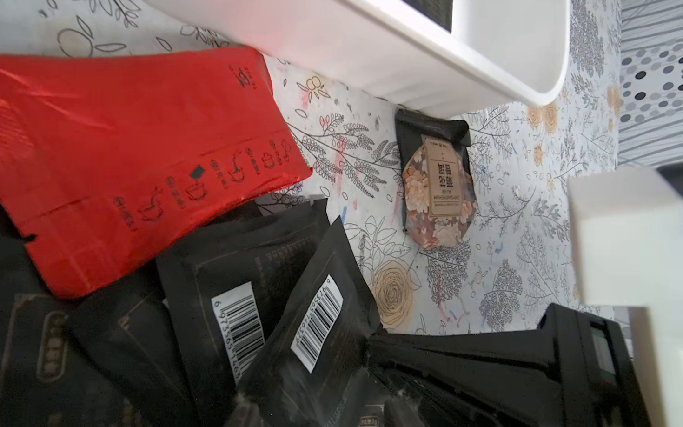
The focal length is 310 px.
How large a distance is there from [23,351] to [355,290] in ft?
0.388

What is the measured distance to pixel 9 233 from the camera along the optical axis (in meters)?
0.066

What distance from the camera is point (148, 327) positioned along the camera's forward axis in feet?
0.277

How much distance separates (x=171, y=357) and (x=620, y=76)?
2.331 ft

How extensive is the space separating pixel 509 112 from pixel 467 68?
0.197m

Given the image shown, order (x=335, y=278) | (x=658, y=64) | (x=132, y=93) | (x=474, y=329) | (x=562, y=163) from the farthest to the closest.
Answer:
(x=658, y=64)
(x=562, y=163)
(x=474, y=329)
(x=335, y=278)
(x=132, y=93)

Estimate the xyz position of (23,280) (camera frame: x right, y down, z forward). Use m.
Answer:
(-0.073, 0.014, 0.065)

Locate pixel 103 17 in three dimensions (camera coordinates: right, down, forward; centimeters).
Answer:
(-8.1, -6.2, 10.5)

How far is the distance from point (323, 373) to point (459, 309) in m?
0.143

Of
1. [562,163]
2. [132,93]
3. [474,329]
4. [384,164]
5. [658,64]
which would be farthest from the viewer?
[658,64]

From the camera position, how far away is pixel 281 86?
0.486 feet

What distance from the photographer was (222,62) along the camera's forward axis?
109 millimetres

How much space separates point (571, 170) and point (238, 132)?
0.420 m

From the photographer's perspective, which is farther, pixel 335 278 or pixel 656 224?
pixel 335 278

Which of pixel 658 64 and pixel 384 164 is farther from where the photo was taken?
pixel 658 64

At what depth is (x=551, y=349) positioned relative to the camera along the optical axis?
133 millimetres

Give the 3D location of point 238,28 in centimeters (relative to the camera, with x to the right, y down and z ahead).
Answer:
(-3.8, -6.3, 11.7)

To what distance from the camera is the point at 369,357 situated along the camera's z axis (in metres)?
0.153

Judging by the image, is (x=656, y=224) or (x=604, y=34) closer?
(x=656, y=224)

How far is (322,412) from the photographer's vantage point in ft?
0.399

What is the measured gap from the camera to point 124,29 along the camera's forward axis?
0.355 feet

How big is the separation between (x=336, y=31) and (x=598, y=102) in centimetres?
50.7

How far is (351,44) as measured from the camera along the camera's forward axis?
12.1 cm
